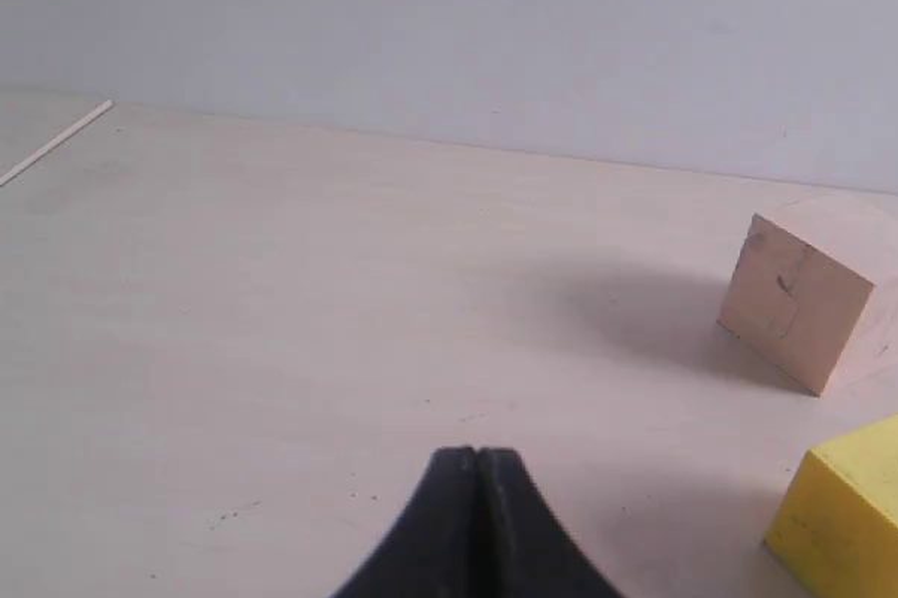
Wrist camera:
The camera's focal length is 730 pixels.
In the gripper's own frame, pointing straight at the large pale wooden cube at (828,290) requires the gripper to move down.
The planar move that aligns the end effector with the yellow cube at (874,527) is 14.5 centimetres right and 9.9 centimetres down.
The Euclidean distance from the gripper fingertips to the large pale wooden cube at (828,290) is 33.1 centimetres.
